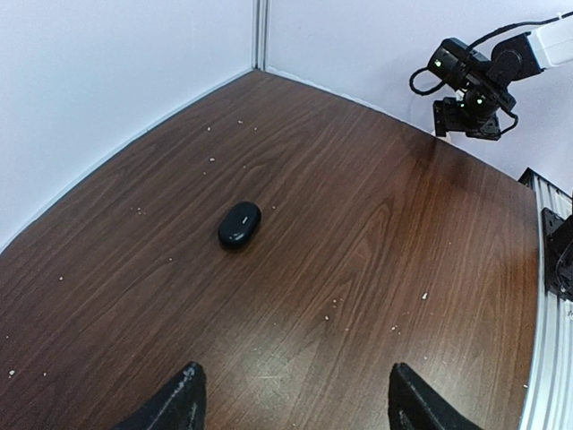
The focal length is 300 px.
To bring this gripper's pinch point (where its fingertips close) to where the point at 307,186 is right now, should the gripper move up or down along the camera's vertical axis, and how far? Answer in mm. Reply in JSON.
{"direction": "up", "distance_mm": 106}

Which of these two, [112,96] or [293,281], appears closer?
[293,281]

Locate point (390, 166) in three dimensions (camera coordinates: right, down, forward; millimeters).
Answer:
(160, -96, 477)

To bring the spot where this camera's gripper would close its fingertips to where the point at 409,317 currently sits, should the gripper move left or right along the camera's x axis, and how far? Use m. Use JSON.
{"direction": "right", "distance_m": 0.129}

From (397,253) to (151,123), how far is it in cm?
48.6

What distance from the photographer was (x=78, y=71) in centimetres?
33.4

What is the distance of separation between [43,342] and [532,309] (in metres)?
0.632

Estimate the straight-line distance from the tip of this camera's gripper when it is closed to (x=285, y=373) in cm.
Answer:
19.9

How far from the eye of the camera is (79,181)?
1.330ft

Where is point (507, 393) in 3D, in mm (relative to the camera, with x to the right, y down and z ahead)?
(250, 199, 254)

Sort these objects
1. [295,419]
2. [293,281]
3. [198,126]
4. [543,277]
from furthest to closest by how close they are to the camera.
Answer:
[198,126]
[543,277]
[293,281]
[295,419]

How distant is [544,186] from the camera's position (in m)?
0.509

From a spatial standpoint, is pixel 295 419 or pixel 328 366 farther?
pixel 328 366

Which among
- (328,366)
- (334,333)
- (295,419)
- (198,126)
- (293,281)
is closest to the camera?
(295,419)

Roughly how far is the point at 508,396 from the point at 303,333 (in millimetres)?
262

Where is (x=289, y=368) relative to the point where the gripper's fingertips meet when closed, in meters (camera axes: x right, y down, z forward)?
(-0.006, 0.088, 0.179)

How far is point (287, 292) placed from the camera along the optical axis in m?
0.324

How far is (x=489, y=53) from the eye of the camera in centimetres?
41.9

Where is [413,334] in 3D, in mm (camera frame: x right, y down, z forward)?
(132, 122, 301)

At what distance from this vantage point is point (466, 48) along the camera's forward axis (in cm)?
33.9

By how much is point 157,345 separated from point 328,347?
176mm

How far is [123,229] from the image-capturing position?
1.159 feet

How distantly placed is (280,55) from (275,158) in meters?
0.387

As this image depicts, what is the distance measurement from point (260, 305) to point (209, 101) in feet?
1.431

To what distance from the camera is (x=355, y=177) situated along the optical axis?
449mm

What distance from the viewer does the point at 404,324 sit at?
0.309 meters

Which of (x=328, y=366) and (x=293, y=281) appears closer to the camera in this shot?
(x=328, y=366)
